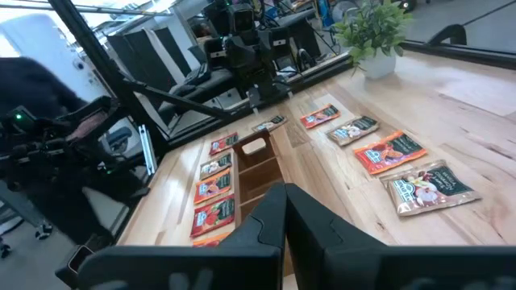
### how far do the fingers have to go forward to get to the packet @ 425,188
Report lengths in centimeters. Roughly is fine.
16 centimeters along the approach axis.

### what's the side-to-side gap from the fingers to the packet @ 425,188
Report lengths in centimeters. Roughly is fine.
17 centimeters to the right, approximately.

